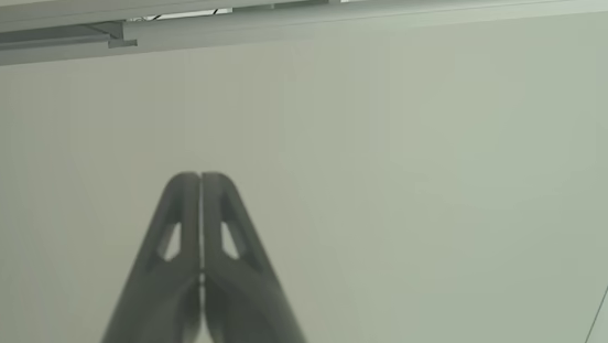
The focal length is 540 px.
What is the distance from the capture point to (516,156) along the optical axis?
830mm

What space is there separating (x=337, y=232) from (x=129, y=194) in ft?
1.02

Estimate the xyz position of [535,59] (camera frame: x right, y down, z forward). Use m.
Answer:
(0.296, -0.147, 0.755)

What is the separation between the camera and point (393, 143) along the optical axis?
2.526 feet

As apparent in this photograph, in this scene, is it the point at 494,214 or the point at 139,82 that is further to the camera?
the point at 494,214

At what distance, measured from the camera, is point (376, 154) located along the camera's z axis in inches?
30.43

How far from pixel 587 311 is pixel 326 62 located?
0.69 m

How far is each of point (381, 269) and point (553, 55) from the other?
38.7 cm

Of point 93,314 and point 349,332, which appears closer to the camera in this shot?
point 93,314

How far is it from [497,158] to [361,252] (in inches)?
9.25

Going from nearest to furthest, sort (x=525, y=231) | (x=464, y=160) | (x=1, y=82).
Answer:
(x=1, y=82), (x=464, y=160), (x=525, y=231)

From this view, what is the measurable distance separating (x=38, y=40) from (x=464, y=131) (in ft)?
1.87

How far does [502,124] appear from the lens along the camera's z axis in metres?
0.79

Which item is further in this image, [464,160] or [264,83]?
[464,160]

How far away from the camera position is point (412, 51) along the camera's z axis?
0.71 meters

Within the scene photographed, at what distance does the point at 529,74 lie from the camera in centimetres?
76.5

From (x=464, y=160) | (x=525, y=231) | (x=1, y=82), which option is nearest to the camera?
(x=1, y=82)

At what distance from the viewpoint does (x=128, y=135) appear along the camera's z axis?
67.1 centimetres

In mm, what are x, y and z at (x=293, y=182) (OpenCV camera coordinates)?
(-17, 15, 767)

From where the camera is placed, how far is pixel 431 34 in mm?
701

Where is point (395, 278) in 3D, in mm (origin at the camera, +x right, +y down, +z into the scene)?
(140, 168, 900)

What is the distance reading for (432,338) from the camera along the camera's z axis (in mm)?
991

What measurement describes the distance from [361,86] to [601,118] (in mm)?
360
